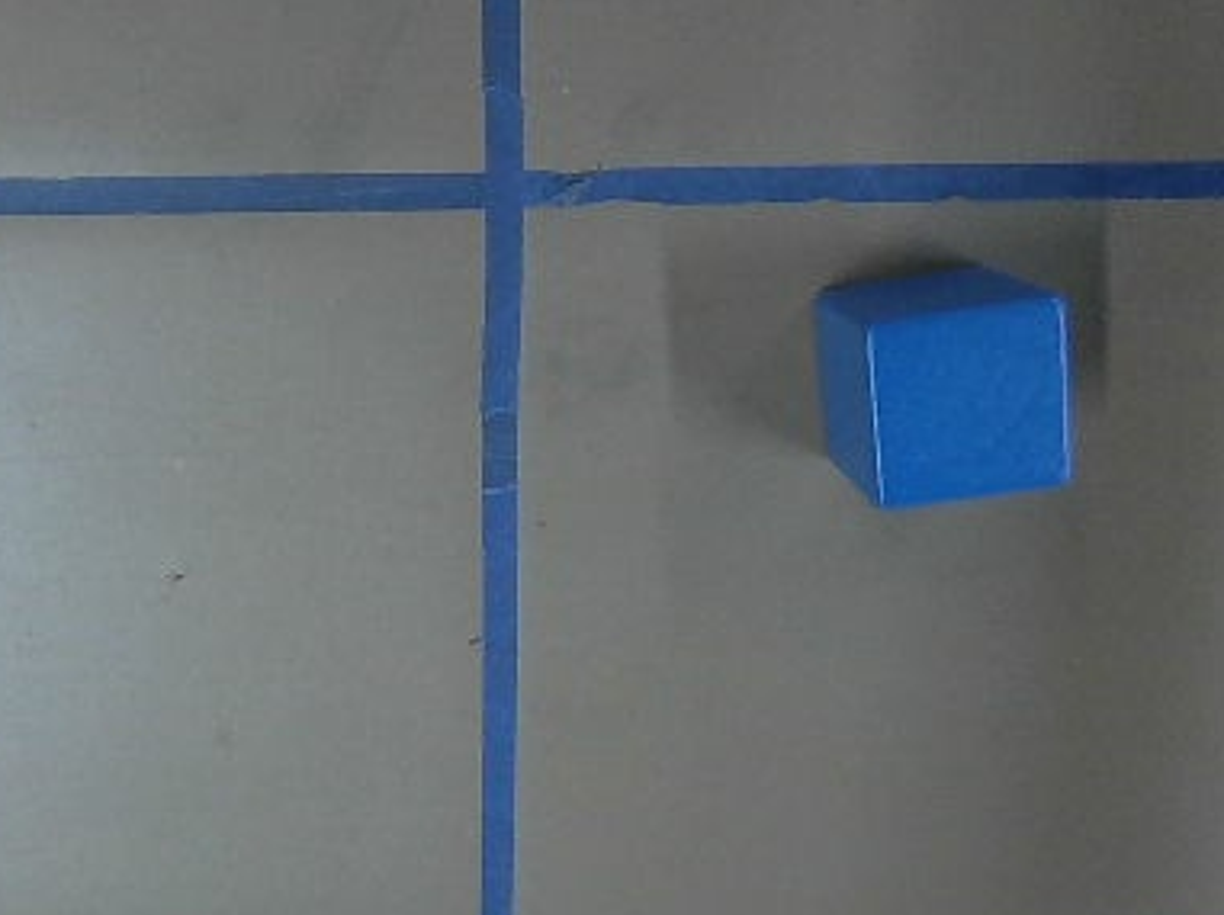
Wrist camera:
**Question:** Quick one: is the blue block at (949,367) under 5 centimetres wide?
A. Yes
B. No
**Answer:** B

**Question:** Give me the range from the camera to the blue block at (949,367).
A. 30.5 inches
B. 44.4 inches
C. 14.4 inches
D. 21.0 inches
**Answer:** C

